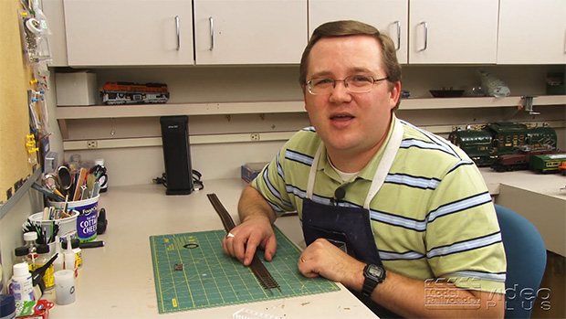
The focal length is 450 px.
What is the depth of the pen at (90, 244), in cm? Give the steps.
Edge pixels: (79, 245), (104, 243)
Real size across the line of sight ~ 7.8 cm
Size in the image = sqrt((104 - 79)**2 + (245 - 243)**2) = 25 px
Distance = focal length * real size / size in the image = 450 * 7.8 / 25 = 140.4 cm
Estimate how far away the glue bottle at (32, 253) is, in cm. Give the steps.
Edge pixels: (30, 231), (30, 269)
Real size across the line of sight ~ 9.7 cm
Size in the image = 269 - 231 = 38 px
Distance = focal length * real size / size in the image = 450 * 9.7 / 38 = 114.9 cm
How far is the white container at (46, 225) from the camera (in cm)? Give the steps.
Edge pixels: (27, 217), (78, 215)
Real size across the line of sight ~ 14.8 cm
Size in the image = sqrt((78 - 27)**2 + (217 - 215)**2) = 51 px
Distance = focal length * real size / size in the image = 450 * 14.8 / 51 = 130.6 cm
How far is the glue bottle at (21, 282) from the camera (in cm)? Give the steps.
Edge pixels: (19, 263), (22, 301)
Real size across the line of sight ~ 8.1 cm
Size in the image = sqrt((22 - 19)**2 + (301 - 263)**2) = 38 px
Distance = focal length * real size / size in the image = 450 * 8.1 / 38 = 95.9 cm
